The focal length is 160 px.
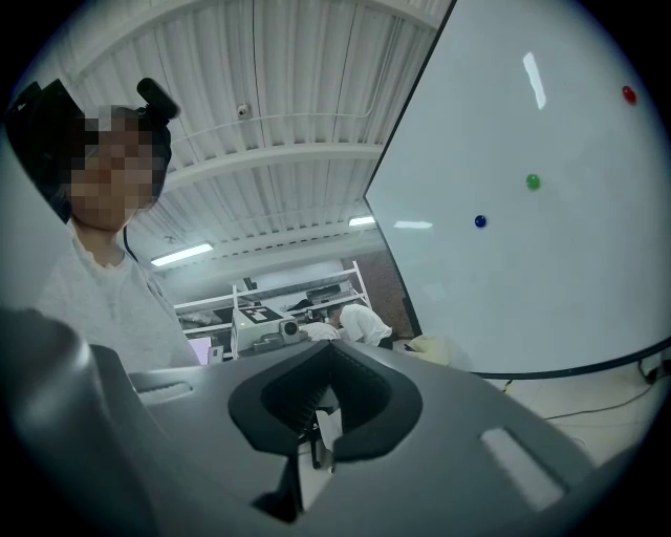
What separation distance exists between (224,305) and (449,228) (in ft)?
10.589

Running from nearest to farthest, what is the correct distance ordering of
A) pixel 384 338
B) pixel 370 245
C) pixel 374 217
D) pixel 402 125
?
pixel 402 125 → pixel 374 217 → pixel 384 338 → pixel 370 245

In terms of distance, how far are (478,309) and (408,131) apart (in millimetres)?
591

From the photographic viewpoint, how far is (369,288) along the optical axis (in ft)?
11.778

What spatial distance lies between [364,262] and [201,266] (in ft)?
10.865

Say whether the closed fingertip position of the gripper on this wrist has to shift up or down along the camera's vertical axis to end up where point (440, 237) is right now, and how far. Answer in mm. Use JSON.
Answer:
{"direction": "up", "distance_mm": 136}

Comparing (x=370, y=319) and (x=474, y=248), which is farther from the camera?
(x=370, y=319)

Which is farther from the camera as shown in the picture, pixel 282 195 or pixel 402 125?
pixel 282 195

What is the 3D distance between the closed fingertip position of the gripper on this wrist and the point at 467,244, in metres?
0.431

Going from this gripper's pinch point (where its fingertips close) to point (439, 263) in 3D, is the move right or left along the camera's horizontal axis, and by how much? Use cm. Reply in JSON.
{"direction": "right", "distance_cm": 32.8}

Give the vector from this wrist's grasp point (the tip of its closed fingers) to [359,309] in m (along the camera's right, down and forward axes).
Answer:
(0.228, 0.378, 1.385)

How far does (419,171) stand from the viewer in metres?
0.427

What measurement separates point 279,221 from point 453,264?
92.82 inches

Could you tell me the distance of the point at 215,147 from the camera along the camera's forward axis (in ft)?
3.491

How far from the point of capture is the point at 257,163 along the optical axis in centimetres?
124.9

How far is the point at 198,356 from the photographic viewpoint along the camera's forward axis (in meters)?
1.284

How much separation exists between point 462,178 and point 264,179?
1865mm

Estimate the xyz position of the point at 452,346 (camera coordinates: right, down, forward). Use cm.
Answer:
(38.1, 26.7, 41.8)

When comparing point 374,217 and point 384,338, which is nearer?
point 374,217

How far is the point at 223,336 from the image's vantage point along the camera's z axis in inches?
85.90

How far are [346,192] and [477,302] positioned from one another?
7.098 ft

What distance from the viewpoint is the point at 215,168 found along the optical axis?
1.112 metres

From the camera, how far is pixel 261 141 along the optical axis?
119.9cm

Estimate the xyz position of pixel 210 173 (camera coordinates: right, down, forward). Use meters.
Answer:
(-1.181, -0.861, 1.130)

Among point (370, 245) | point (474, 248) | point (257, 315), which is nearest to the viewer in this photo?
point (257, 315)

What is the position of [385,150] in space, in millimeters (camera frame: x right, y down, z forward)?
(201, -471, 551)

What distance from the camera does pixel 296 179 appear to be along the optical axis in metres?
1.732
